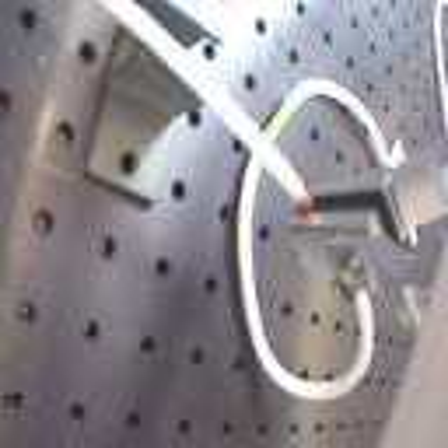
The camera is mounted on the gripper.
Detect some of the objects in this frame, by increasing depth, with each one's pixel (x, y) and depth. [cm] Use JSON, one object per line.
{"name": "metal plate", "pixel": [120, 320], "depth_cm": 13.2}
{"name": "white cable", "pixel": [309, 89], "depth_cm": 18.7}

